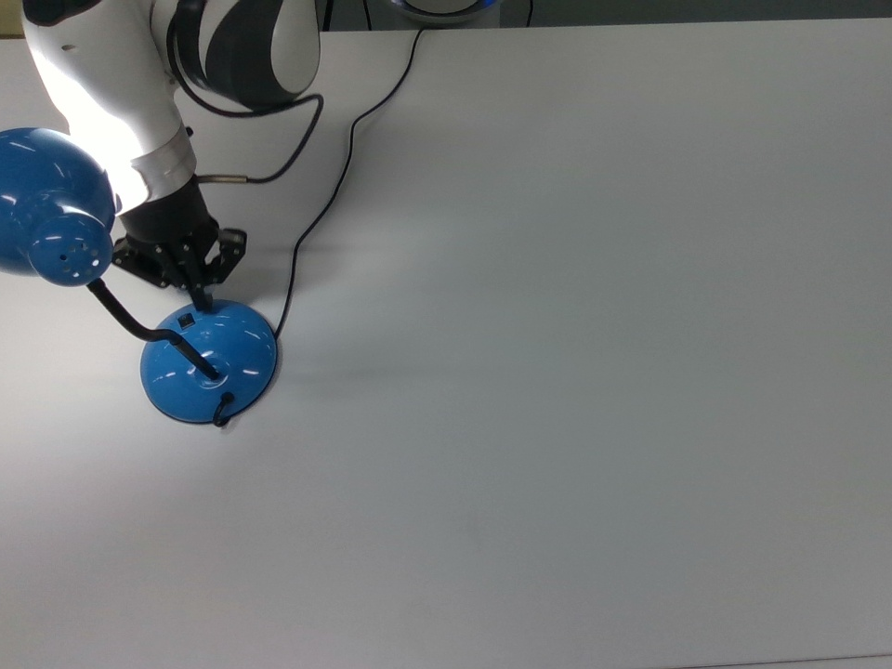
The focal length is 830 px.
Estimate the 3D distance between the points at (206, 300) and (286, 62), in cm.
30.6
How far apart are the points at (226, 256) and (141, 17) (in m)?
0.24
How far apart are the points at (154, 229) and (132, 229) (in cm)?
2.0
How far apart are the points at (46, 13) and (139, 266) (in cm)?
27.8
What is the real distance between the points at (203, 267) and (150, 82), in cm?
23.9
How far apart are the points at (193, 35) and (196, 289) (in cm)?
27.6
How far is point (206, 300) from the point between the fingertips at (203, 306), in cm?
1.9
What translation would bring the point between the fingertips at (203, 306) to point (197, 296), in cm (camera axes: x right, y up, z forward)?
0.4, 0.9, -2.7
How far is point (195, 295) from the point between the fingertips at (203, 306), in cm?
3.2
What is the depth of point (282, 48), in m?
0.64
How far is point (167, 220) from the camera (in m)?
0.73
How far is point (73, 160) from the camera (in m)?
0.68
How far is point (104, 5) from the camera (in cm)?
58.5
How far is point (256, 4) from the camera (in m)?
0.63
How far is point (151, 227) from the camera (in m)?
0.73
